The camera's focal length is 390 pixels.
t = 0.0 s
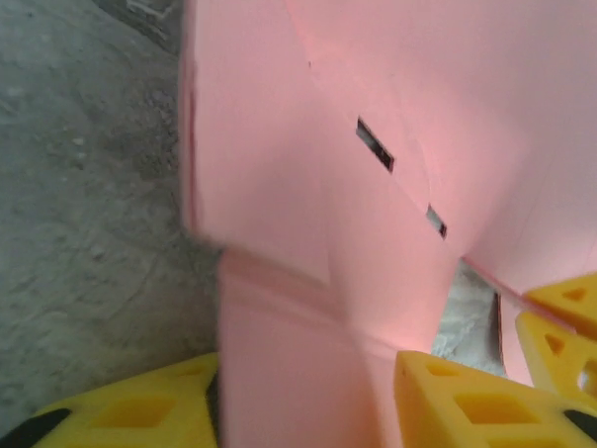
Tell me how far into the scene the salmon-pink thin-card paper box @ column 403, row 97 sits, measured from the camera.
Approx. 10.9 centimetres.
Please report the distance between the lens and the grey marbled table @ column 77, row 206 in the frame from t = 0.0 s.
Approx. 6.8 centimetres.
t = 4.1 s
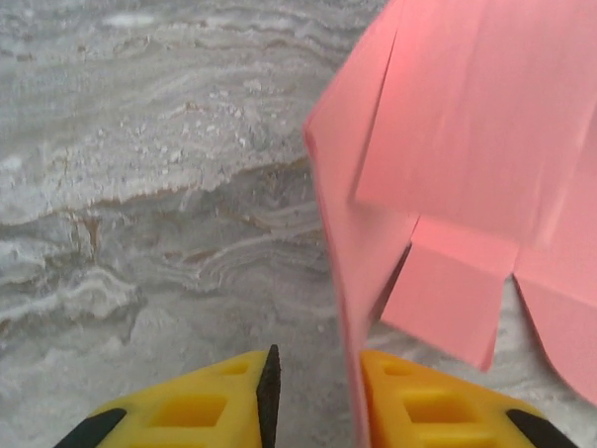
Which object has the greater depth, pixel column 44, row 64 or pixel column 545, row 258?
Pixel column 44, row 64.
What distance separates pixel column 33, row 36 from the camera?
Approx. 24.3 centimetres.
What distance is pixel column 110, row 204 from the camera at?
Approx. 17.7 centimetres.
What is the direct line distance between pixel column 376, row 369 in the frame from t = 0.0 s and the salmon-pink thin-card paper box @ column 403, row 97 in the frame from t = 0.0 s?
Approx. 7.7 centimetres.
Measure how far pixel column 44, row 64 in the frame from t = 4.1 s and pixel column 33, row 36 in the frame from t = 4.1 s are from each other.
Approx. 3.2 centimetres.
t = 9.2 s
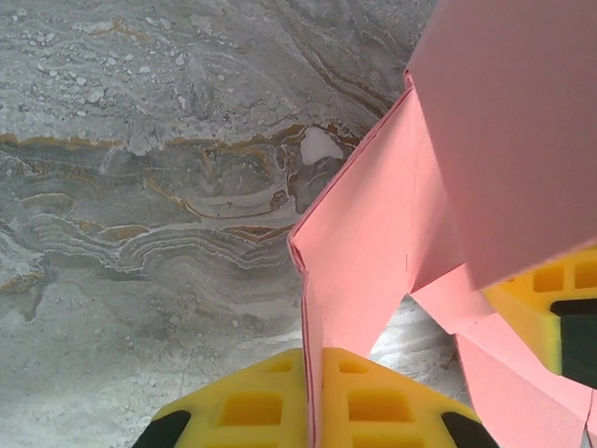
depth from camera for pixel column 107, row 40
Approx. 16.0 centimetres.
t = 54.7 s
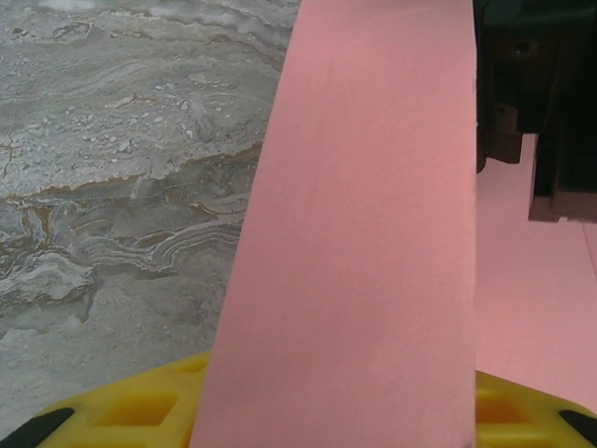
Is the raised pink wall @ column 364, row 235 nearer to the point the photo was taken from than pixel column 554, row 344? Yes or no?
Yes.
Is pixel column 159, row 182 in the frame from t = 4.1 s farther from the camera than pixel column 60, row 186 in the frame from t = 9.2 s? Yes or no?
Yes.
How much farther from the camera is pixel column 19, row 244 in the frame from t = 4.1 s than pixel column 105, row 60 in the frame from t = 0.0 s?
10.4 centimetres.
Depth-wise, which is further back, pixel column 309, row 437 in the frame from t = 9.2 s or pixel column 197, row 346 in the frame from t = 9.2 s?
Pixel column 197, row 346 in the frame from t = 9.2 s.
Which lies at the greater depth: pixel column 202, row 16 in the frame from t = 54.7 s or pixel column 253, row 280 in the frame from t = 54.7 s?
Pixel column 202, row 16 in the frame from t = 54.7 s.
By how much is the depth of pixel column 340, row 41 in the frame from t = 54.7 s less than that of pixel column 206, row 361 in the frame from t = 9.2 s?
7.7 centimetres.
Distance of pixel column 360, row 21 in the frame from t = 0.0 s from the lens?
Approx. 9.4 centimetres.
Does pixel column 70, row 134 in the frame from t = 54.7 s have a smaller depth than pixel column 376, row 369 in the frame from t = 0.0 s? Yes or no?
No.
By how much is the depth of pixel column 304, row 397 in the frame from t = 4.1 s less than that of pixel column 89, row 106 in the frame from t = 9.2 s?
2.3 centimetres.
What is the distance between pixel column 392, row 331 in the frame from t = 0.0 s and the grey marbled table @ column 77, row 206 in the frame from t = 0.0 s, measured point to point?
Approx. 9.1 centimetres.
